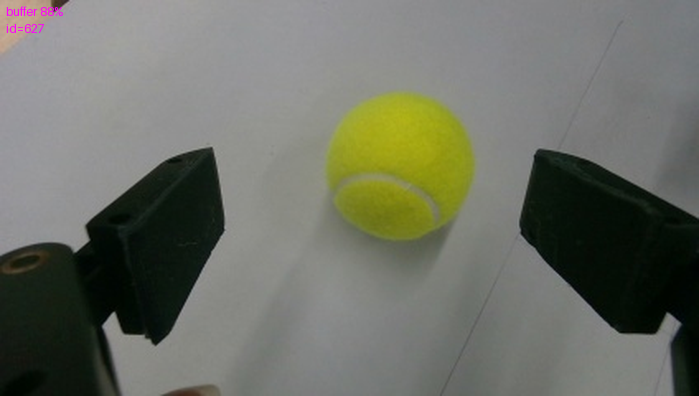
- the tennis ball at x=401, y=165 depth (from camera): 13.4 centimetres.
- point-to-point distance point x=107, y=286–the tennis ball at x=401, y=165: 9.8 centimetres.
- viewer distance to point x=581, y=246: 7.9 centimetres.
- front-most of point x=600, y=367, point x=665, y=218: Point x=665, y=218.
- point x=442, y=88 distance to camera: 22.2 centimetres.
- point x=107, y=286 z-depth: 6.7 centimetres.
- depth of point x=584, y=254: 7.8 centimetres.
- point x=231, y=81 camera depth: 20.9 centimetres.
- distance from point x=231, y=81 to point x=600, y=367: 25.0 centimetres.
